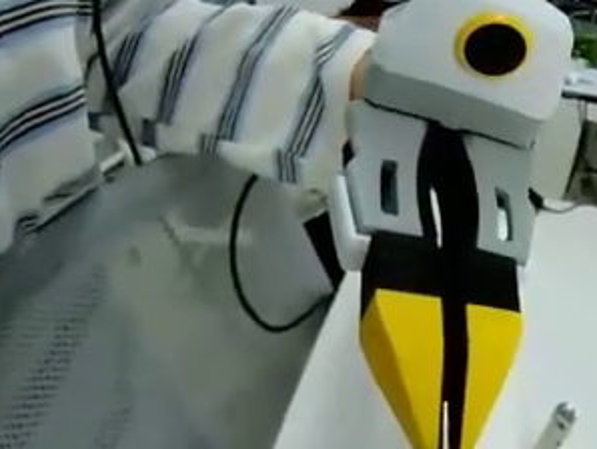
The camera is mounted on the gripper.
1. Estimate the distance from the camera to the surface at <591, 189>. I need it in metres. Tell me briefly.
2.091 m or so.
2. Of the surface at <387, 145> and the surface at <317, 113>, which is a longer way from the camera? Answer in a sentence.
The surface at <317, 113> is farther.
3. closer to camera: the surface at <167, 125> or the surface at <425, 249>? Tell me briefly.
Closer: the surface at <425, 249>
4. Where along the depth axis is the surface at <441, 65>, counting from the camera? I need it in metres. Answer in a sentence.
I'd estimate 0.140 m.
